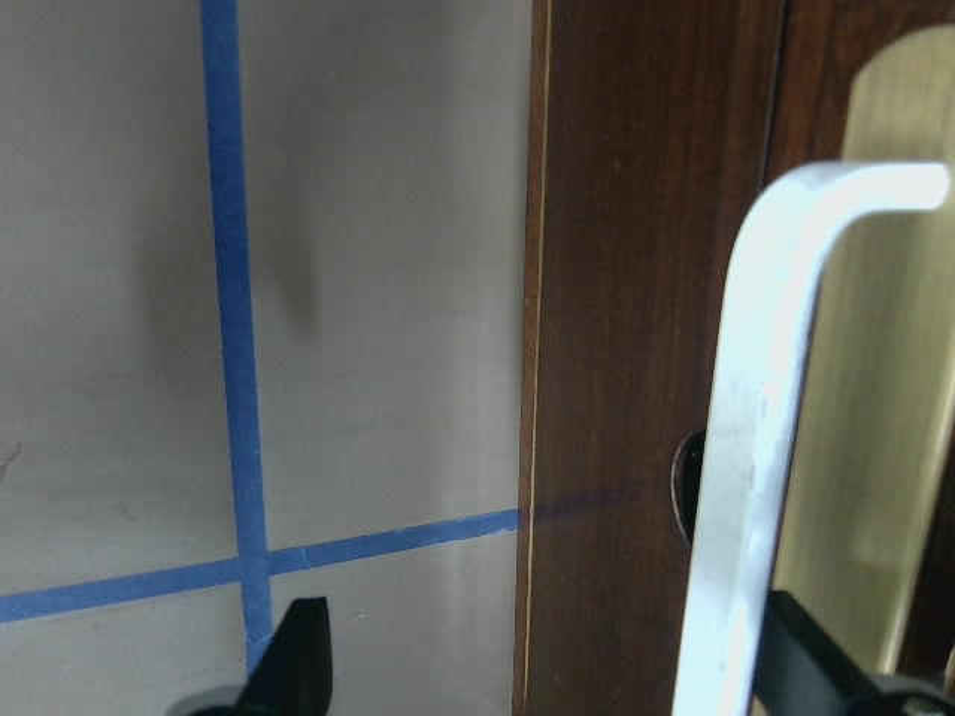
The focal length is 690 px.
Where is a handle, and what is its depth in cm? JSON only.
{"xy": [794, 224], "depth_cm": 10.6}
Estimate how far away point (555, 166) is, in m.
0.233
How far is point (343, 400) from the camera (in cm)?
25.3
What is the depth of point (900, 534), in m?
0.121
